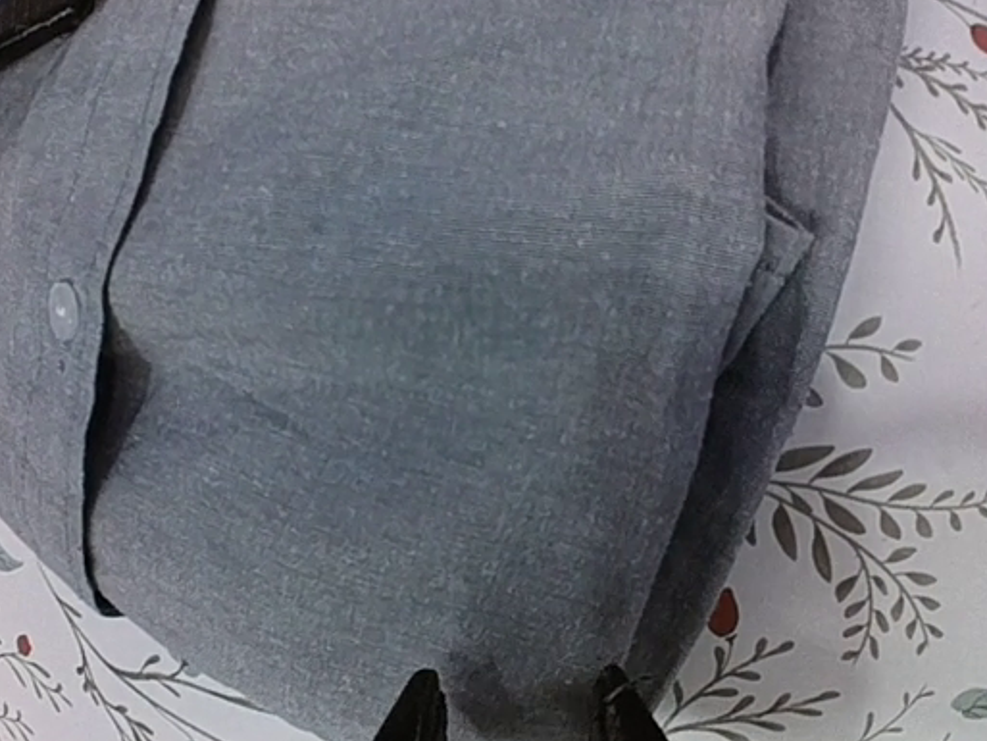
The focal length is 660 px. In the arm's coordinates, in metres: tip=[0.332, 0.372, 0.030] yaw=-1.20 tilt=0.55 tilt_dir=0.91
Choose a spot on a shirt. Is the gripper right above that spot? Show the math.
Shirt: at (466, 285)
Where the gripper would land: (521, 686)
Error right in the image ≈ -0.005 m
Error up in the image ≈ 0.063 m
Image right, in the arm's axes = (cos(yaw), sin(yaw)) = (cos(-1.20), sin(-1.20)) = (0.362, -0.932)
Image up, in the arm's axes = (-sin(yaw), cos(yaw)) = (0.932, 0.362)
Move = error right · image right + error up · image up = -0.005 · (0.362, -0.932) + 0.063 · (0.932, 0.362) = (0.057, 0.027) m
Target = tip + move = (0.332, 0.372) + (0.057, 0.027) = (0.389, 0.399) m
Distance to move = √(0.057² + 0.027²) = 0.063 m
Lined up (within 0.02 m)? 0.063 ≥ 0.02, so no
